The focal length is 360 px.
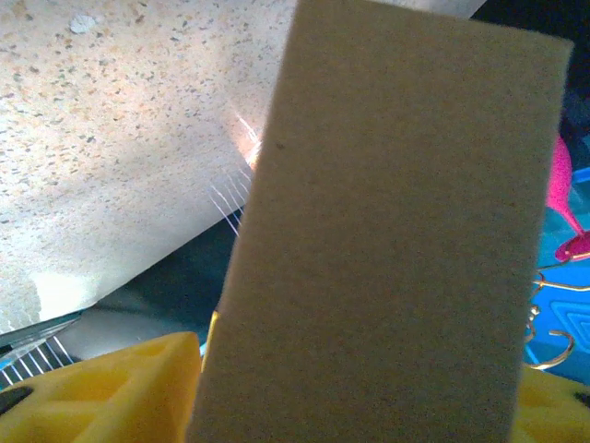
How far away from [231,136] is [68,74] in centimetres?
18.0

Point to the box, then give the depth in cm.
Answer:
[395, 240], 5.2 cm

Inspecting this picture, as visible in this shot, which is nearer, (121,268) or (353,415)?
(353,415)

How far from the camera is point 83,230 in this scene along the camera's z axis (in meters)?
0.283

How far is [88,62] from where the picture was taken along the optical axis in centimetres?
12.9

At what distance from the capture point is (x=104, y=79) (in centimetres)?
14.2

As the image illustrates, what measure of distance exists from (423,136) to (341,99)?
0.013 metres

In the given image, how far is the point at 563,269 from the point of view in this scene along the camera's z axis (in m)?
0.576

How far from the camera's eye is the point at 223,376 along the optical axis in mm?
51

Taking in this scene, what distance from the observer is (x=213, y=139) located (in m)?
0.284

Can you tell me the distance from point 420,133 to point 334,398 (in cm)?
4.1

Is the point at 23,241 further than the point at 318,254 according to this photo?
Yes

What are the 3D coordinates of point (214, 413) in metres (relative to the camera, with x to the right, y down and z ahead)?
(-0.011, 0.027, 0.049)

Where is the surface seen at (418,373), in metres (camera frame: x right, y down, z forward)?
(0.017, 0.022, 0.051)

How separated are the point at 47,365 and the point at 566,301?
0.976 meters

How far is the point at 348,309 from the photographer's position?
51mm

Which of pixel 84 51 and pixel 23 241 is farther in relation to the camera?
pixel 23 241

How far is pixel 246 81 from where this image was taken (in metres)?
0.225
